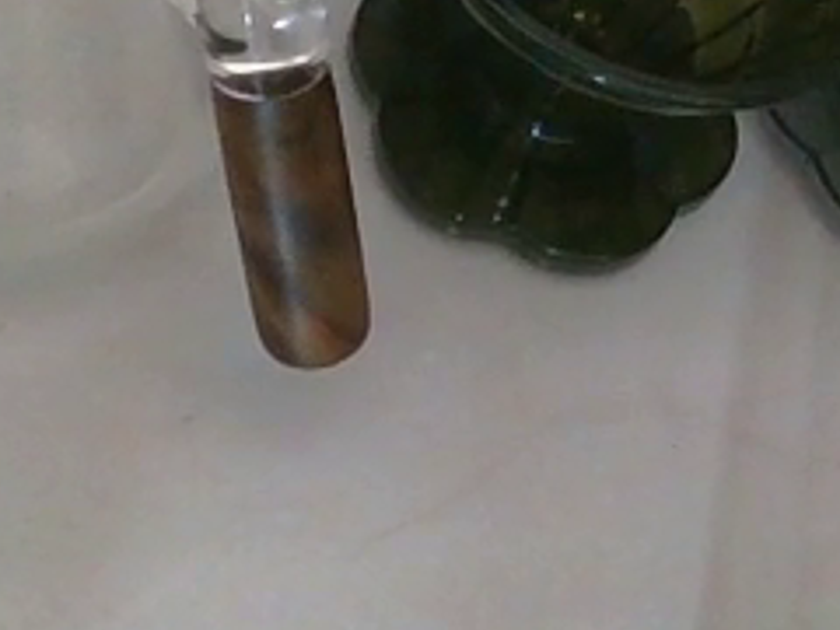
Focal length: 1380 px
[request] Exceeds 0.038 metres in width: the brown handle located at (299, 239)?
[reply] no
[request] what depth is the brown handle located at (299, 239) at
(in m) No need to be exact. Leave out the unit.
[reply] 0.24
